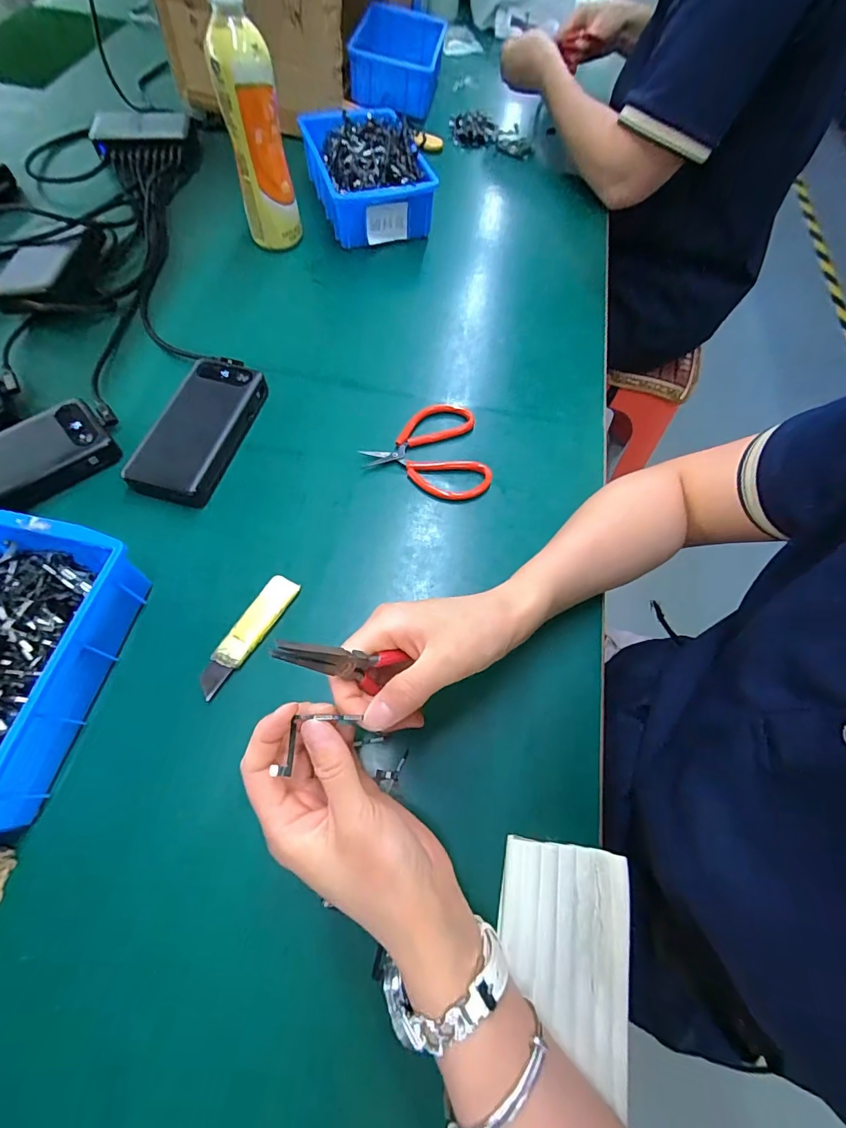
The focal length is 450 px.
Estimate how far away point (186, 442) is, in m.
0.417
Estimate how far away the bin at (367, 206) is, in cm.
60.5
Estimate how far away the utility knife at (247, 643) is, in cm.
36.0
